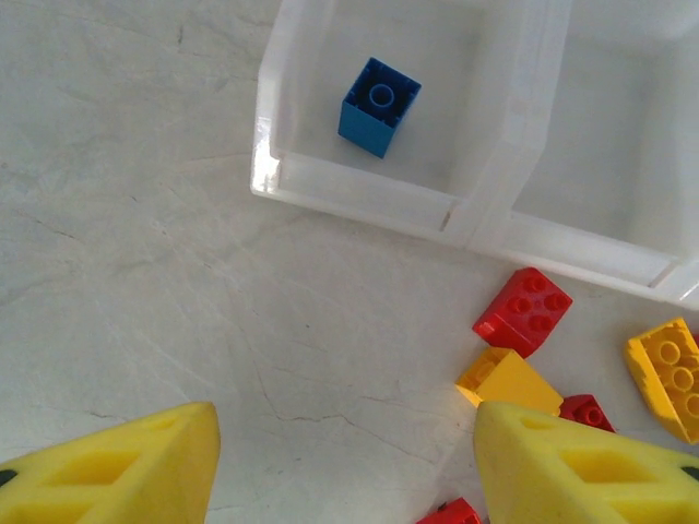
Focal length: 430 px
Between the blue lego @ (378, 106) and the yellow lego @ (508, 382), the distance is 16.0 centimeters.
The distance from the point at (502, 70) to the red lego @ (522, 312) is 12.8 centimeters.
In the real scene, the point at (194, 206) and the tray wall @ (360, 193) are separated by 10.3 centimeters, point to point.
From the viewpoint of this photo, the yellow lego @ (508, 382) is 22.3 centimeters away.
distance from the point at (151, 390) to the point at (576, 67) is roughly 33.6 centimeters
